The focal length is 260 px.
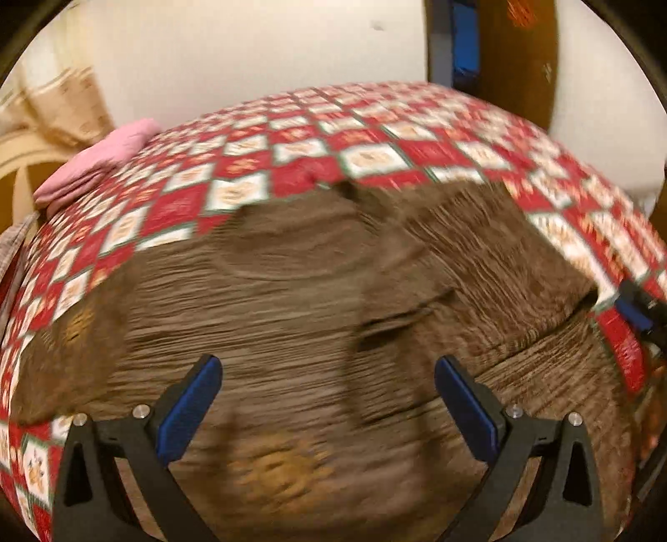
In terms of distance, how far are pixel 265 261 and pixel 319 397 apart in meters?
0.125

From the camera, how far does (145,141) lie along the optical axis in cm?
72.4

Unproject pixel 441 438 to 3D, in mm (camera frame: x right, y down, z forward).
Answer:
(62, 83, 108)

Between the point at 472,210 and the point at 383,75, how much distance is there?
2081 millimetres

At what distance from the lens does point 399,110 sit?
1.560 ft

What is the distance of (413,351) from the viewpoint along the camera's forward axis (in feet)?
0.464

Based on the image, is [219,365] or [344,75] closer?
[219,365]

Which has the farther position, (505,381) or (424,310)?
(424,310)

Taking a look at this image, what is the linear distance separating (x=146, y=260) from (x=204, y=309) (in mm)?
112

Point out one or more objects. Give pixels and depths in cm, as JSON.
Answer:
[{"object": "orange-ish motif", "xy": [283, 467], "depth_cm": 11.1}]

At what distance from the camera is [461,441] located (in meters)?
0.104

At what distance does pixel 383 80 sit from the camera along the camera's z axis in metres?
1.526

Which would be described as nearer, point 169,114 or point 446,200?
point 446,200

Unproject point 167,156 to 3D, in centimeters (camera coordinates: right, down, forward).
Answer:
(-40.5, -32.6, 49.8)

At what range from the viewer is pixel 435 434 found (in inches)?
4.36

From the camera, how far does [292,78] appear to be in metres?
1.382

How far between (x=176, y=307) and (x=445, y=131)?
492 mm

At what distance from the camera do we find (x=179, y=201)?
30.5 cm
